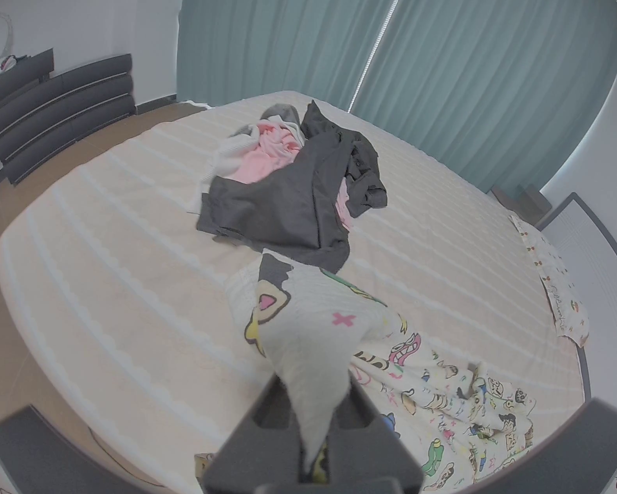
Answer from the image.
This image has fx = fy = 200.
(1) point <398, 125> or point <357, 279> nearer to camera
Solution: point <357, 279>
(2) Is point <203, 190> in front of point <164, 277>, as seen from the camera? True or false?
Solution: False
(3) Point <287, 60> closer than point <237, 166>? True or false?
Solution: False
(4) Please tell me the depth of point <205, 100> as seen from the camera. (Unit: mm) Just the number.
Solution: 1484
